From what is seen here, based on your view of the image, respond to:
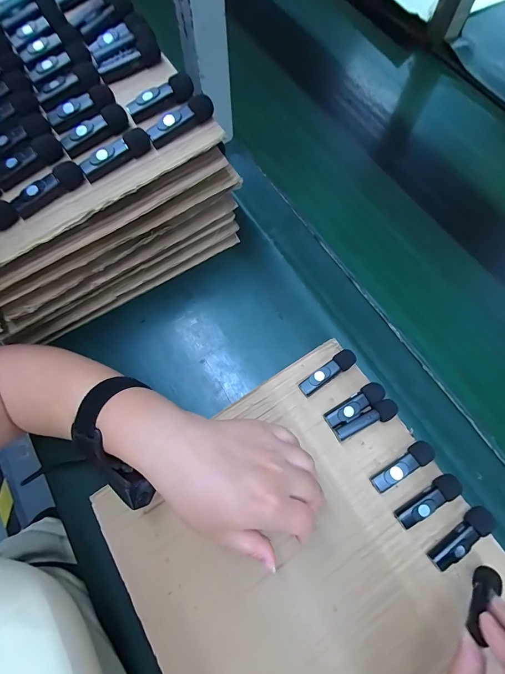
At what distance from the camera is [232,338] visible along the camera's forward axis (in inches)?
15.20

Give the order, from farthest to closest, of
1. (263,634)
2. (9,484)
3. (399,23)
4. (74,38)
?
(9,484), (399,23), (74,38), (263,634)

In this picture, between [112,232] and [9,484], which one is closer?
[112,232]

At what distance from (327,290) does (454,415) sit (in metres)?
0.20

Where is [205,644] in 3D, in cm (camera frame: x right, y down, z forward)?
(-3.9, 25.5, 26.9)

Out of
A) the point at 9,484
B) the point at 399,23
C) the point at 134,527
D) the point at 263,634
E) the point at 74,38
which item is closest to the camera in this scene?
the point at 263,634

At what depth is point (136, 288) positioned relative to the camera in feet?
1.29

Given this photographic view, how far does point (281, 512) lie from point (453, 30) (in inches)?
29.43

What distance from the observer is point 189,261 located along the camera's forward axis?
40.7 centimetres

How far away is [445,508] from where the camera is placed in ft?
0.97

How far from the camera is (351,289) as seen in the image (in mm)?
403

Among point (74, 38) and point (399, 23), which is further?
point (399, 23)

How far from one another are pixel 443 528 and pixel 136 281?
0.40 metres

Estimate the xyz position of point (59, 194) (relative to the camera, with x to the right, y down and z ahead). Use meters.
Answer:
(-0.171, -0.126, 0.287)

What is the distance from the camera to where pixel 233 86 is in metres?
0.41

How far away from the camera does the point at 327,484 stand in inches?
12.03

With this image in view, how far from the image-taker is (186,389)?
367 millimetres

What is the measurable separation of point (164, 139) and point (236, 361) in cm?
23.2

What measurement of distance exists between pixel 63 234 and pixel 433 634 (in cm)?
46.1

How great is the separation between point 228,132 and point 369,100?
0.25 m

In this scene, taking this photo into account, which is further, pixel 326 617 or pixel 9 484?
pixel 9 484

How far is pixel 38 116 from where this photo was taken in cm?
29.6

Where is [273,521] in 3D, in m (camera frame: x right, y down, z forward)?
(0.014, 0.122, 0.215)
